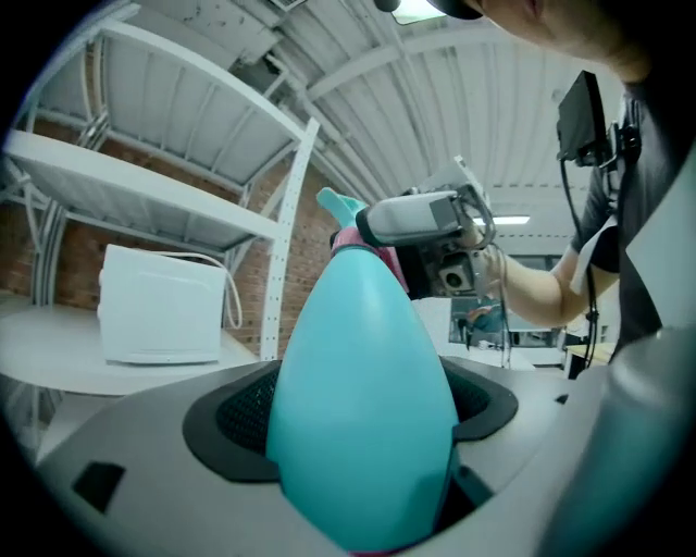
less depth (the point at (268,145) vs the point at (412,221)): the point at (412,221)
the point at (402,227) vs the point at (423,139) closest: the point at (402,227)
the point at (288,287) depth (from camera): 129.1 cm
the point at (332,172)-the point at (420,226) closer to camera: the point at (420,226)
